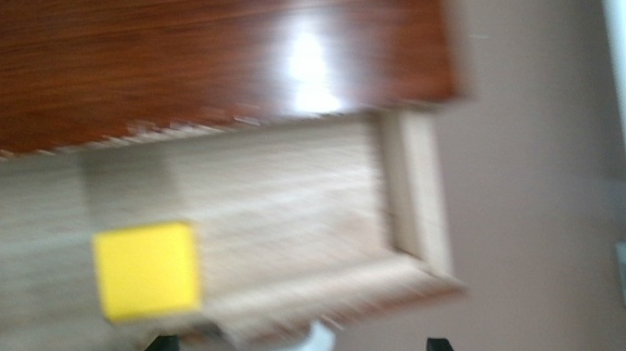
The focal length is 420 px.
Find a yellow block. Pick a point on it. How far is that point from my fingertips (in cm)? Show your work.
Where the fingertips would meet: pixel (307, 348), depth ≈ 16.4 cm
Yellow block: pixel (148, 270), depth ≈ 27.0 cm
Ahead = object depth − fingertip depth = 27.0 − 16.4 = 10.6 cm
Right of the fingertips ≈ -11.0 cm
Down from the fingertips ≈ -1.1 cm
Total distance = √(ahead² + right² + down²) = √(10.6² + (-11.0)² + (-1.1)²) = 15.3 cm
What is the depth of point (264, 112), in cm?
21.7
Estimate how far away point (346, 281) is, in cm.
29.8
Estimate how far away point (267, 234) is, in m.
0.316
